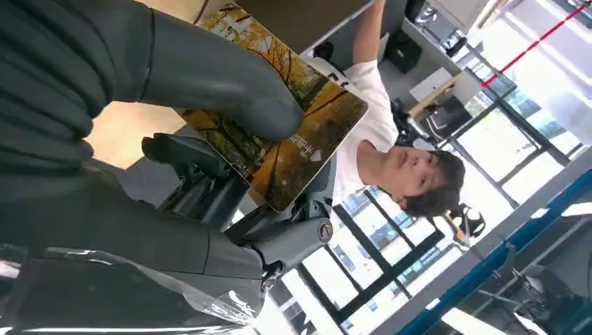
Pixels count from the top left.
**Question:** Depth estimate for the spot at [412, 60], please. A rough figure will do.
**Answer:** 285 cm.

**Question:** How far away from the viewer does the spot at [335, 262] sit? A rough figure will do.
**Answer:** 523 cm.

**Question:** What distance separates the spot at [360, 57] from the camera? A rough figure will do.
**Answer:** 95 cm.

**Question:** nearer the camera? the spot at [373, 42] or the spot at [308, 285]
**Answer:** The spot at [373, 42].

**Question:** Estimate the distance between the camera and the spot at [545, 225]. A rough figure will do.
**Answer:** 376 cm.

